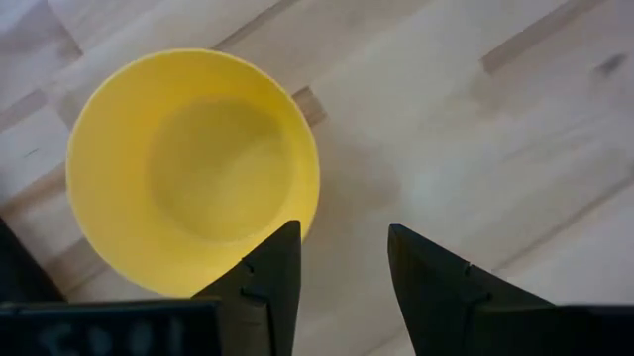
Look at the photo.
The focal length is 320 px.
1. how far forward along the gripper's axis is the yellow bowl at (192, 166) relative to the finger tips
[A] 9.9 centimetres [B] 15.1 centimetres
[A] 9.9 centimetres
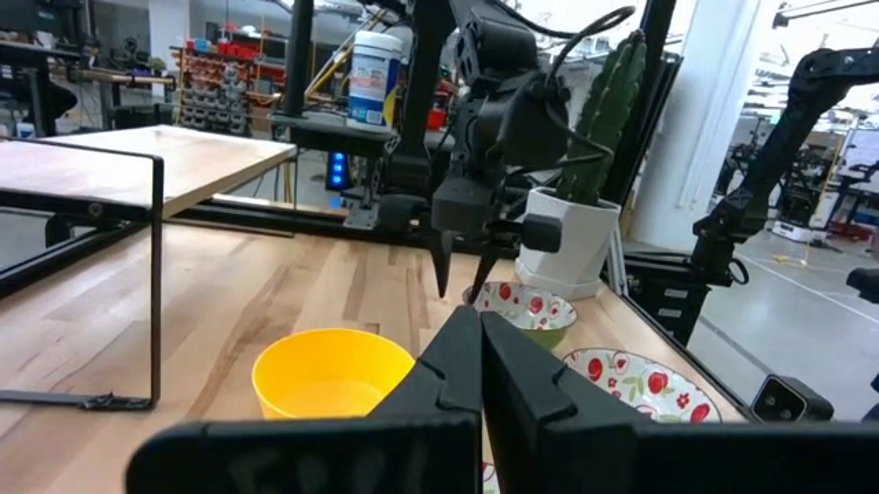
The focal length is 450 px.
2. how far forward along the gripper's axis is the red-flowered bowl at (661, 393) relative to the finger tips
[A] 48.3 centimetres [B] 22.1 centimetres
[B] 22.1 centimetres
